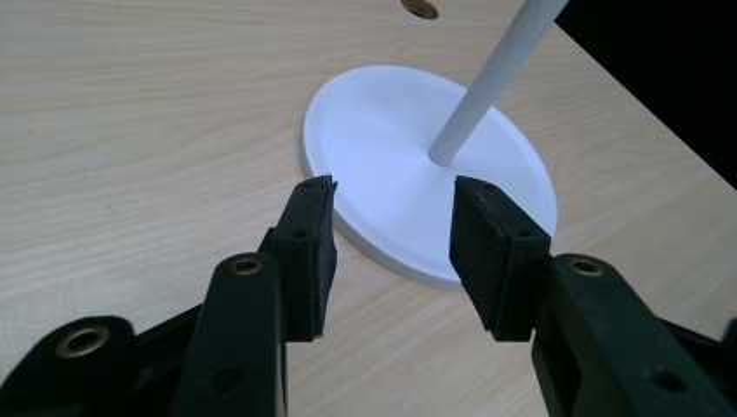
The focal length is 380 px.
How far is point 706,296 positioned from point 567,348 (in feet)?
1.165

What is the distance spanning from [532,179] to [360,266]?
0.174 meters

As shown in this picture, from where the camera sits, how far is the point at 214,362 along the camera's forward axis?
0.173 feet

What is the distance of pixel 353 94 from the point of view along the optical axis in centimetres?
30.0

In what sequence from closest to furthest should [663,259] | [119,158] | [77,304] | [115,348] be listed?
[115,348] < [77,304] < [119,158] < [663,259]

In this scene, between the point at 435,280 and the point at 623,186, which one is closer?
the point at 435,280

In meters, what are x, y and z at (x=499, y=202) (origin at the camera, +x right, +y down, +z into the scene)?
(0.033, -0.002, 0.095)

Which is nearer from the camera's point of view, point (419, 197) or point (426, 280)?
point (426, 280)

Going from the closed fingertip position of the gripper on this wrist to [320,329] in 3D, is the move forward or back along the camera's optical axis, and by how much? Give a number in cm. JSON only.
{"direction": "back", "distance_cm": 2.6}

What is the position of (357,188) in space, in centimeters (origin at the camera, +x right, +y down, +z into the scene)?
(-0.7, -1.3, 24.8)

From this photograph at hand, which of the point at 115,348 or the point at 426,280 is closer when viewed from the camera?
the point at 115,348

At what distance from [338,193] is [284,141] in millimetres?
60

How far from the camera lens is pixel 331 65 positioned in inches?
13.01

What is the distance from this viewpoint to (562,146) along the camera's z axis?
37.8cm

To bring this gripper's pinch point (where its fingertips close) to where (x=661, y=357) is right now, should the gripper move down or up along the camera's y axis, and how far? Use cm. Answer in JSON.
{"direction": "down", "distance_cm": 1.9}

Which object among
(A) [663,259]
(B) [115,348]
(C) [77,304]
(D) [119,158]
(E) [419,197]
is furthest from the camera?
(A) [663,259]

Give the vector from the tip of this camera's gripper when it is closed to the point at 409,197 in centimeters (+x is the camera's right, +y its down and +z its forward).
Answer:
(1.8, -1.0, 14.7)

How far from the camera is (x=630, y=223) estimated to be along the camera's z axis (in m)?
0.342

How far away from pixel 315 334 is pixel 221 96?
0.234 metres

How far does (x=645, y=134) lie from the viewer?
1.489 ft

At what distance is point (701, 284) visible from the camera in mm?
326

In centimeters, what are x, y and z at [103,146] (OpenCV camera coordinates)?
(-15.5, -3.6, 21.9)

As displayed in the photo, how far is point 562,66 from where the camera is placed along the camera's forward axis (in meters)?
0.487

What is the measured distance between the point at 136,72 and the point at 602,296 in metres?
0.299

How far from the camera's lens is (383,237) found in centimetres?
23.2

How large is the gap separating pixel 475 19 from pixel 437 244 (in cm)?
36.8

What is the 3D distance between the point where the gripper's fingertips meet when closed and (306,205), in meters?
0.031
